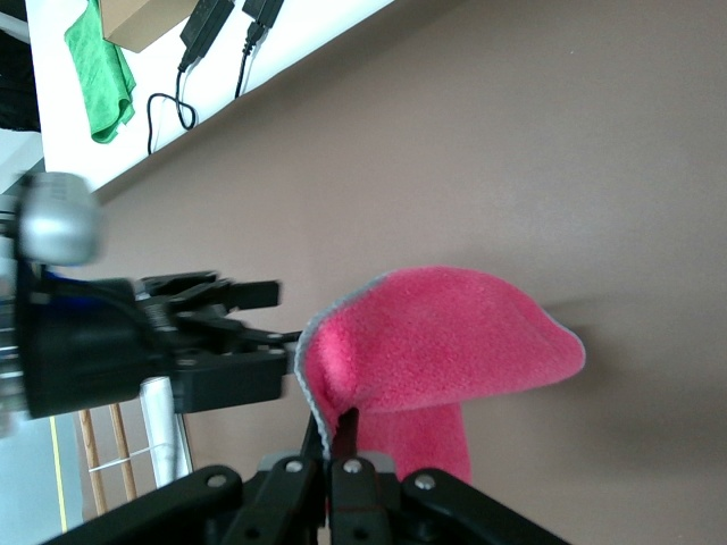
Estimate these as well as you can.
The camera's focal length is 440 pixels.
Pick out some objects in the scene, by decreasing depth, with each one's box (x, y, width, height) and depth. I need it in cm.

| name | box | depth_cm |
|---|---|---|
| green cloth | [65, 0, 71, 143] | 94.2 |
| wooden pole | [109, 403, 28, 98] | 81.8 |
| wooden pole | [78, 410, 30, 105] | 81.1 |

